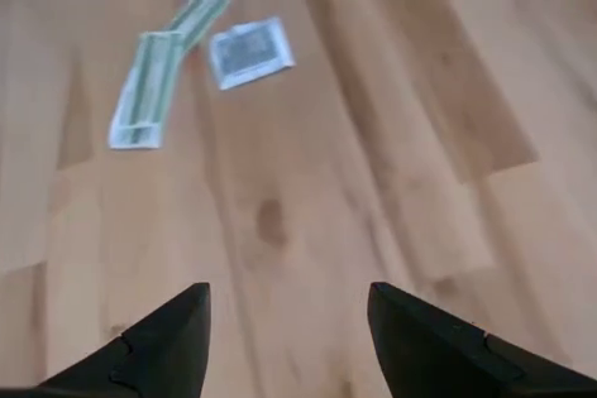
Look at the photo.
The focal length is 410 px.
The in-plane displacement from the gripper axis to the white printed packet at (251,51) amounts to 2 cm to the left and 7 cm up.
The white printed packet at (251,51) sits 24 cm from the gripper's fingertips.
